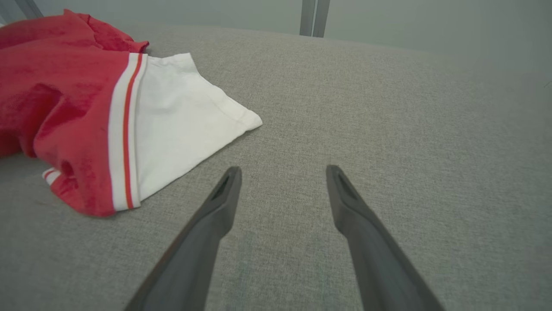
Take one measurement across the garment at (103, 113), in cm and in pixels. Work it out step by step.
Actual size ≈ 14.9 cm
Endpoints: (51, 187), (146, 54)
Size in the image = √((146 - 51)² + (187 - 54)²) = 163 px
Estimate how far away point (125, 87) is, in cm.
18.6
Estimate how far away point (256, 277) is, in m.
0.139
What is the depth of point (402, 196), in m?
0.170
